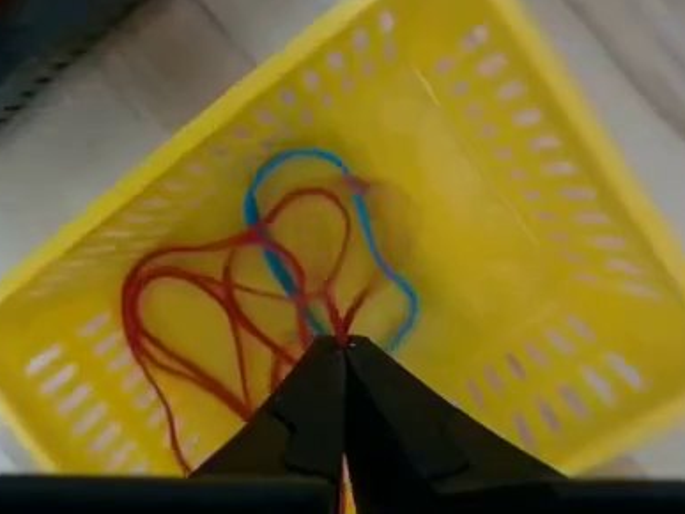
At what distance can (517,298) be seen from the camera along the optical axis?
18.2 centimetres

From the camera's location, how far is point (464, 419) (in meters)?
0.073

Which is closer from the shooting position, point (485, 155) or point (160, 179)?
point (160, 179)

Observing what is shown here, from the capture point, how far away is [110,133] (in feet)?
0.592

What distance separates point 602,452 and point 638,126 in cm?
9.5

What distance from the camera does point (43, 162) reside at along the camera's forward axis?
0.183 m

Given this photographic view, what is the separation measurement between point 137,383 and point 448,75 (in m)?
0.132

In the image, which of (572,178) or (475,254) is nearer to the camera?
(572,178)

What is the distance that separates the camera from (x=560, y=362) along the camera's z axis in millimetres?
164

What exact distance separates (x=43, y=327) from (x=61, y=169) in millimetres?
57

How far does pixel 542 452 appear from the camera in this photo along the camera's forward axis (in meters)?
0.141

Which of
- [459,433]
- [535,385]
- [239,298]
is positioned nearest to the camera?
[459,433]

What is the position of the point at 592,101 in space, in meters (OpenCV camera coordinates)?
(0.072, -0.045, 0.173)

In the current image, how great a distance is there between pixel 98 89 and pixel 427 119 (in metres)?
0.104

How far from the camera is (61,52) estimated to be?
0.145 metres

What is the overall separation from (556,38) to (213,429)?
0.532ft

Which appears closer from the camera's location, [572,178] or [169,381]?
[572,178]

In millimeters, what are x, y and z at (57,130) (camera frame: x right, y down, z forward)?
(-94, -42, 181)

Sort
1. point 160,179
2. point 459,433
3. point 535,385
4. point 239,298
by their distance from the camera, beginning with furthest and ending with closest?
point 239,298
point 535,385
point 160,179
point 459,433

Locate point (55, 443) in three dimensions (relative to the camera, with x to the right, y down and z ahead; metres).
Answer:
(-0.075, 0.049, 0.142)

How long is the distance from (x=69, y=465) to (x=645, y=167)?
0.181m

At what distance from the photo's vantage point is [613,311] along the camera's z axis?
15.8 cm

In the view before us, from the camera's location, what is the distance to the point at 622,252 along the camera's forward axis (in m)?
0.138
